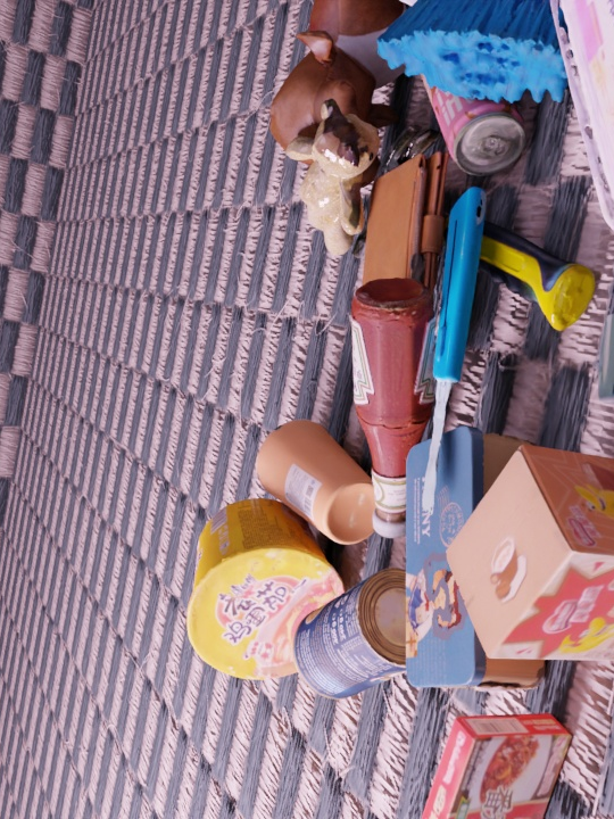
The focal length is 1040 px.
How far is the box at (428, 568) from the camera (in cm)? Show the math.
Opposite edges: (473, 427), (473, 686)
Actual size across the line of sight: about 17.4 cm
Size in pixels = 686 - 427 = 259 px
Distance = focal length * actual size / size in pixels = 1040 * 17.4 / 259 = 69.9 cm
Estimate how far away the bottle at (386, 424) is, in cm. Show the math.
Opposite edges: (391, 277), (391, 537)
Actual size across the line of sight: about 19.4 cm
Size in pixels = 537 - 277 = 260 px
Distance = focal length * actual size / size in pixels = 1040 * 19.4 / 260 = 77.6 cm
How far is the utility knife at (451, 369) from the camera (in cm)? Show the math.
Opposite edges: (471, 188), (424, 511)
Actual size across the line of sight: about 22.4 cm
Size in pixels = sqrt((471 - 424)^2 + (511 - 188)^2) = 326 px
Distance = focal length * actual size / size in pixels = 1040 * 22.4 / 326 = 71.5 cm
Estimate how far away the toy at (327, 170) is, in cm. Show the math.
Opposite edges: (356, 116), (329, 254)
Actual size across the line of sight: about 11.8 cm
Size in pixels = sqrt((356 - 329)^2 + (254 - 116)^2) = 141 px
Distance = focal length * actual size / size in pixels = 1040 * 11.8 / 141 = 87.0 cm
